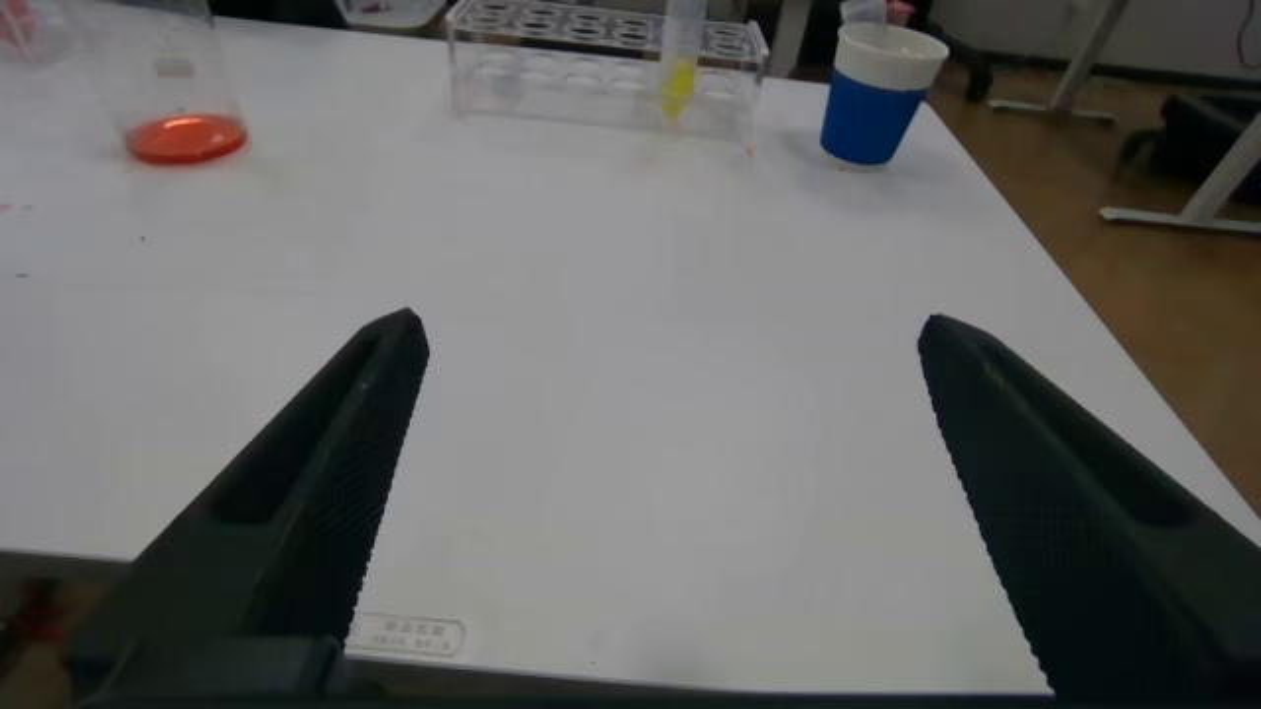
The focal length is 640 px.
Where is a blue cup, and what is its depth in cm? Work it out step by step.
Location: (891, 58)
Opposite edges: (833, 88), (918, 103)
Span in the image = √((918 − 833)² + (103 − 88)²) = 86 px
Real span ≈ 6.2 cm
Depth = focal length × real span ÷ span in the image = 640 × 6.2 ÷ 86 = 46.1 cm
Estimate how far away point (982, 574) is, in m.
0.25
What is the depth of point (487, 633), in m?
0.22
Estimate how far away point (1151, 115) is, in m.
2.82
